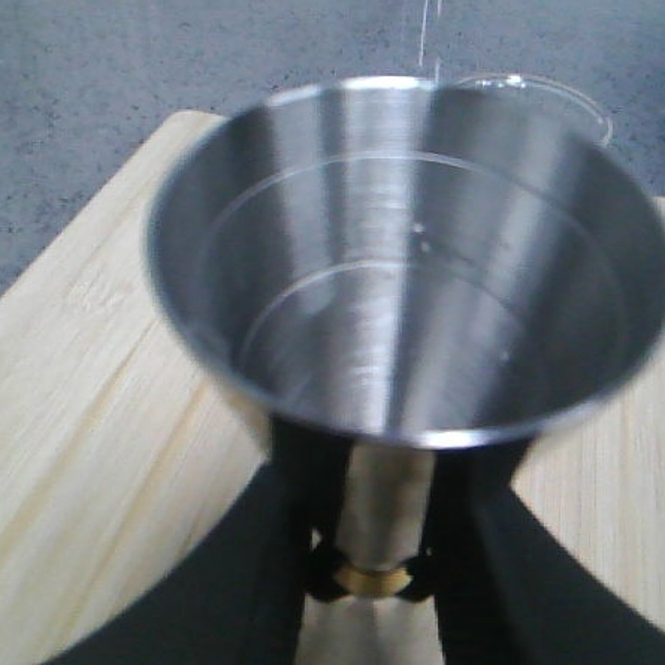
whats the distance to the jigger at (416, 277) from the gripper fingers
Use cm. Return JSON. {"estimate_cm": 4.0}
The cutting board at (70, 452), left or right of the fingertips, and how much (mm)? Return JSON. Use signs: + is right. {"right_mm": -76}
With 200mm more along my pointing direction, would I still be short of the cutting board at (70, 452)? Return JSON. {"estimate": false}
